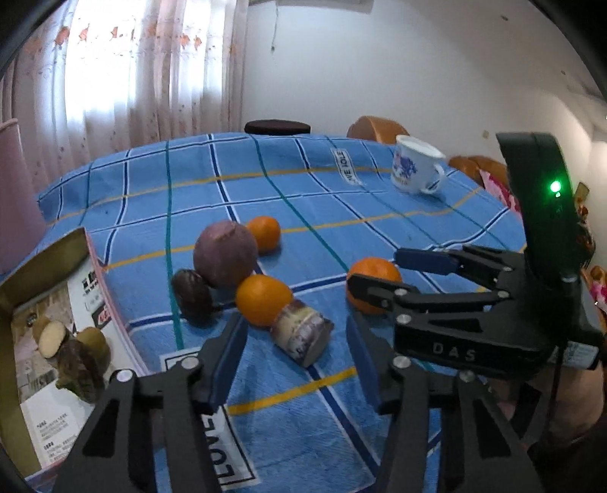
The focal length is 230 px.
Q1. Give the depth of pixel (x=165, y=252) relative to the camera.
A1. It's roughly 20.6 cm from the lens.

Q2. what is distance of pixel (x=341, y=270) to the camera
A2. The camera is 21.4 cm from pixel (x=341, y=270).

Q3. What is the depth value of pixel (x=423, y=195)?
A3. I'd estimate 40.1 cm.

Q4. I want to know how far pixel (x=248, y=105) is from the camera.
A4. Roughly 207.7 cm.

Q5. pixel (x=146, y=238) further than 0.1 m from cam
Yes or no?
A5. yes

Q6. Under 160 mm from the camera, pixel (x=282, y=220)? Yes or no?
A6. no

